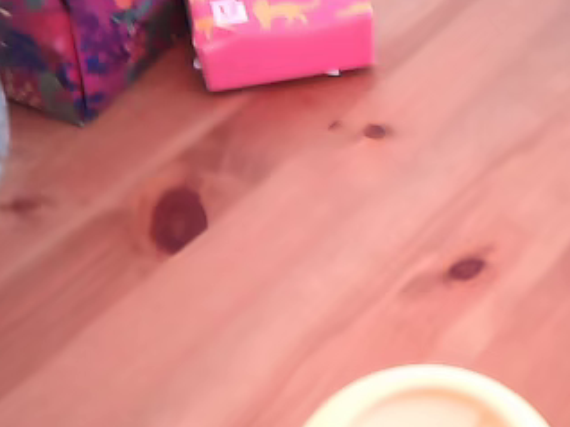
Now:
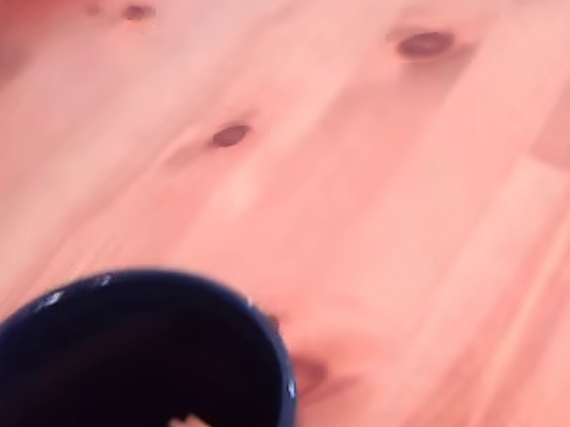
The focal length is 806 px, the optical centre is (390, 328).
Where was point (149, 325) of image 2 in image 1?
out of view
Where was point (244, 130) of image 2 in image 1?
[480, 265]
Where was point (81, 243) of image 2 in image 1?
[317, 365]
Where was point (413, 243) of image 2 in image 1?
out of view
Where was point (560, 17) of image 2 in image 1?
out of view
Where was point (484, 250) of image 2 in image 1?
out of view
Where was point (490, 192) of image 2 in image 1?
out of view
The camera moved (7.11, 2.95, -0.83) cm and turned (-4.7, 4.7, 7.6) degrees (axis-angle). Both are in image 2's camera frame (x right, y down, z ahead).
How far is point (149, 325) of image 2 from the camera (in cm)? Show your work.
Match in image 1: out of view, so can't triangulate
Depth by eye ≈ 22.4 cm
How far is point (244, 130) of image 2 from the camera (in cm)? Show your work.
Match in image 1: (480, 265)
Lens distortion: small
Without the rotation = (480, 265) rotated by (4.7, -4.7, -7.6) degrees = (401, 192)
Parallax in x = 401 − 244 = 157 px
Pixels from centre = 401 − 390 = 11 px
Depth = (focal length × move right − pixels from centre × move ahead) / parallax = (806 × 7.11 − 11 × (-0.83)) / 157 = (5730.66 − (-9.13)) / 157 = 5739.79 / 157 = 36.6 cm
